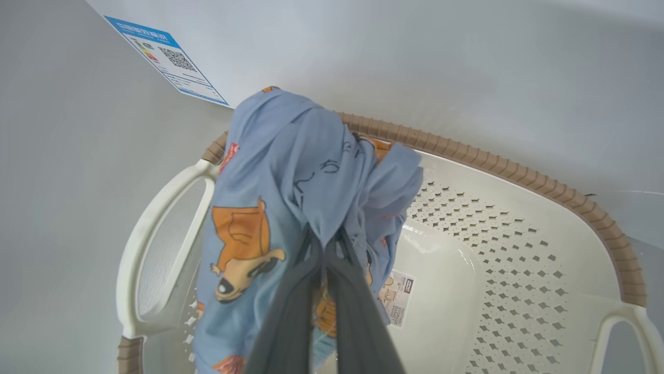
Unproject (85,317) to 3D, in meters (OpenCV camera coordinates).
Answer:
(-0.269, 0.152, 0.272)

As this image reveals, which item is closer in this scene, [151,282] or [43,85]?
[151,282]

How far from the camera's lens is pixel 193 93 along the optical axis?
28.5 centimetres

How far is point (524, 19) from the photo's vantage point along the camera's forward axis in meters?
0.10

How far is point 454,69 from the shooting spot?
0.13 m

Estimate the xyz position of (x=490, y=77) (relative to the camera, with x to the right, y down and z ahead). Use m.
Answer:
(0.082, -0.052, 0.127)

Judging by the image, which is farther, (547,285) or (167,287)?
(547,285)

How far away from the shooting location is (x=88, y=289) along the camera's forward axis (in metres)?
0.28

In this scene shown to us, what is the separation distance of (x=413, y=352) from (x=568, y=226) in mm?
185

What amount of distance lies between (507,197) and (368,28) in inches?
5.69

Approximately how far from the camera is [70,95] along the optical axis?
1.122ft

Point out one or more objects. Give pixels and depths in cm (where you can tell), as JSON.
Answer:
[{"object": "blue energy sticker", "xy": [166, 56], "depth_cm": 21.8}, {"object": "basket", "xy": [519, 172], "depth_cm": 15.8}, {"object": "light blue clothes", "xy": [290, 177]}, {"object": "paper label", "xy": [397, 299], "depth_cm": 26.6}]

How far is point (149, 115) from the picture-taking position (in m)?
0.33

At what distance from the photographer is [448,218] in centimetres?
25.0

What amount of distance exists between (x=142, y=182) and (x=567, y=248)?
418mm

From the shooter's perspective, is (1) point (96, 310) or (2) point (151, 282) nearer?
(2) point (151, 282)

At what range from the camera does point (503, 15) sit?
3.77 inches

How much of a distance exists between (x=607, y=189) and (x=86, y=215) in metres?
0.52
